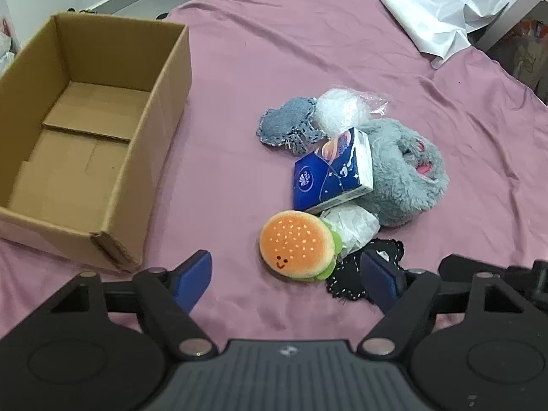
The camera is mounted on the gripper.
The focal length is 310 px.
How wide is the plush toy seen at (x=298, y=246) from the gripper's point of view in inches? About 2.3 inches
What's the depth of the cardboard box seen at (x=60, y=155) in this frame in inches? About 9.6 inches
So which is further, the plush toy seen at (x=298, y=246) or the pink bedspread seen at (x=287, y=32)? The pink bedspread
